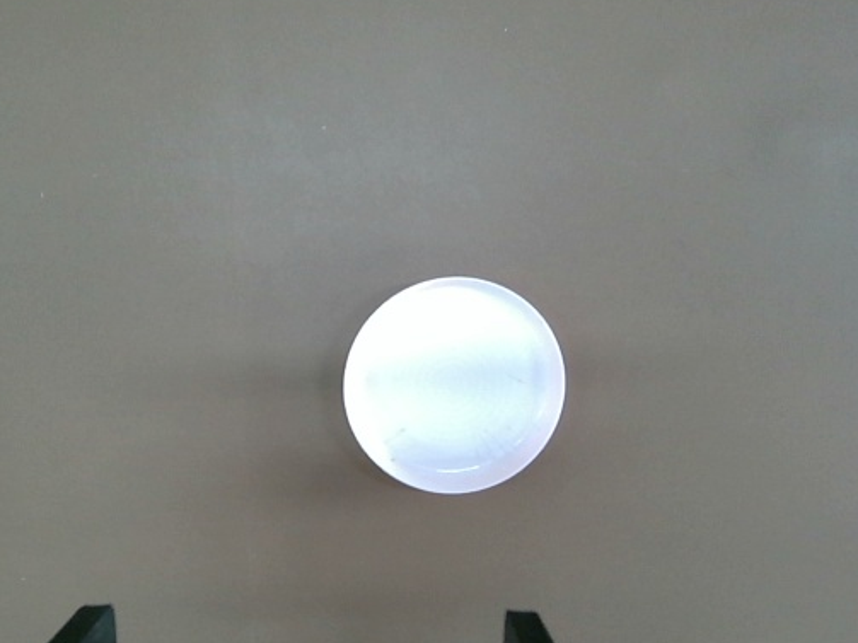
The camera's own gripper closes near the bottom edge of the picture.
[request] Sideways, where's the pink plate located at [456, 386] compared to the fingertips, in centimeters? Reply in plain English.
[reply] Compared with the fingertips, the pink plate located at [456, 386] sits off to the side by 9.8cm to the right.
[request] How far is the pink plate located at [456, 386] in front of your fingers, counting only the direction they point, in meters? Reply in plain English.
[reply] Depth-wise, along the approach, the pink plate located at [456, 386] lies in front of the fingers by 0.406m.
